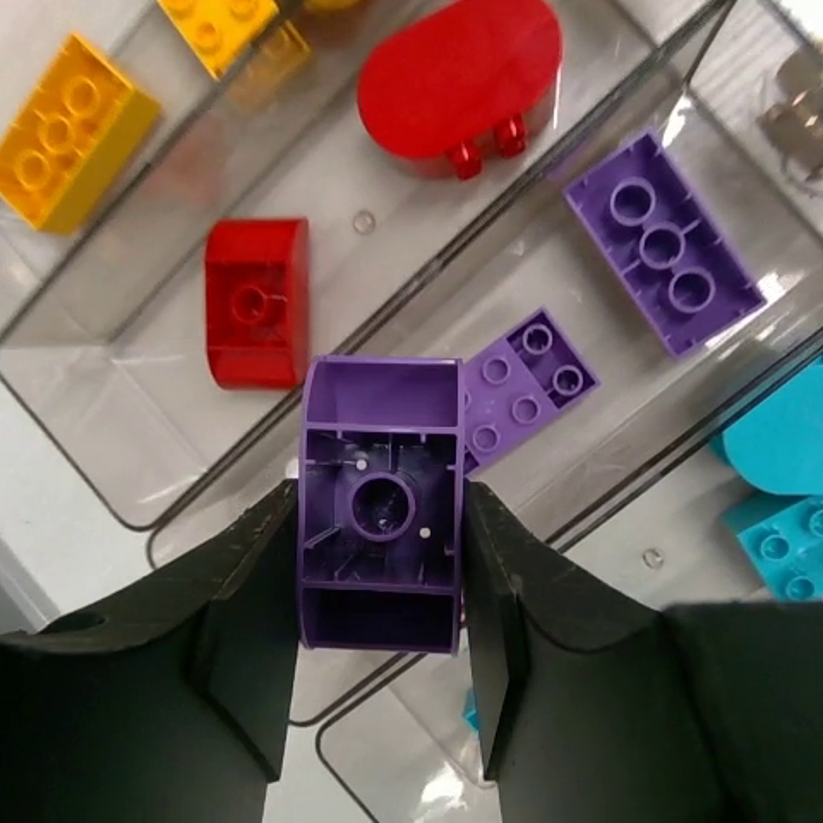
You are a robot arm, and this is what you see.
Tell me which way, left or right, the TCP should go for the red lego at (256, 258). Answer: Left.
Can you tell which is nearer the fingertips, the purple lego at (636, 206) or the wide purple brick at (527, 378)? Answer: The wide purple brick.
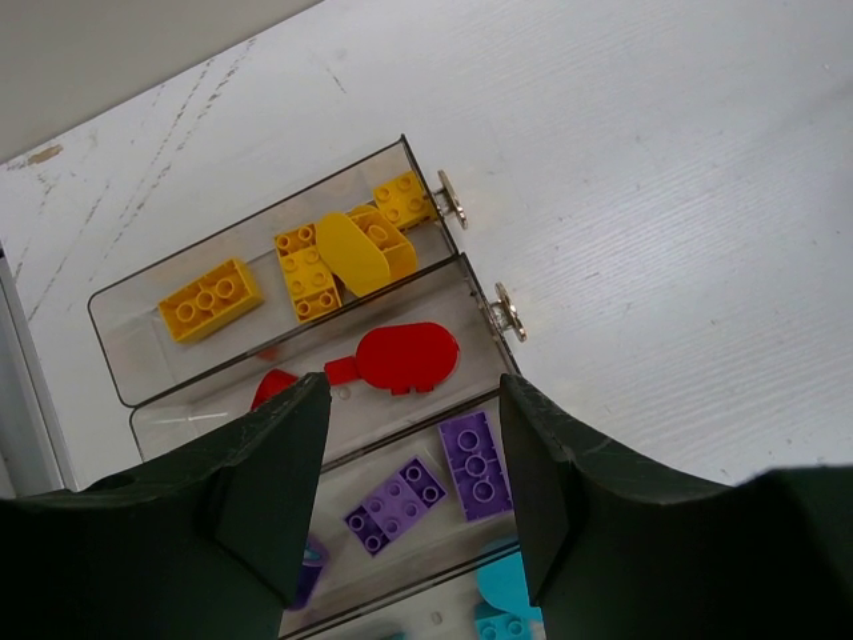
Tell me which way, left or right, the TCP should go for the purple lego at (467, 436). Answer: Right.
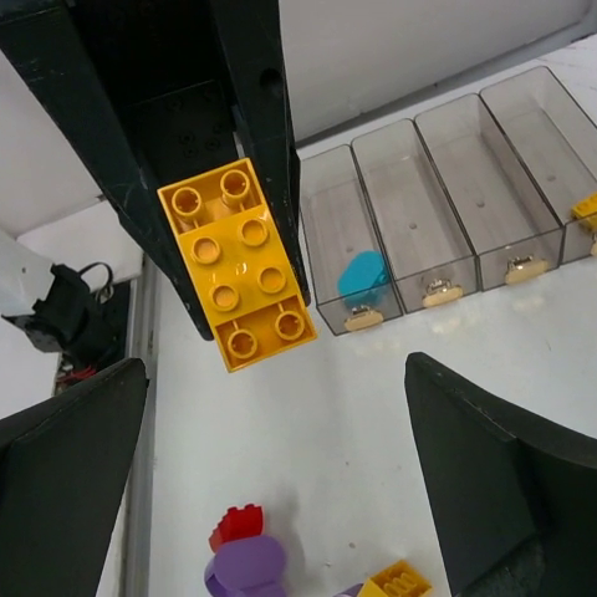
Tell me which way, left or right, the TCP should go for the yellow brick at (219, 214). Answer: Left.
